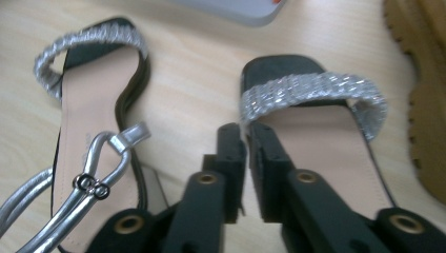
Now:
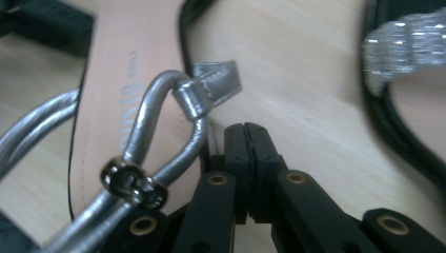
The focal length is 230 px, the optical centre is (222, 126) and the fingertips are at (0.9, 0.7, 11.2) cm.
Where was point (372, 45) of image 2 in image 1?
[244, 100]
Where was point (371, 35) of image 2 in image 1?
[243, 94]
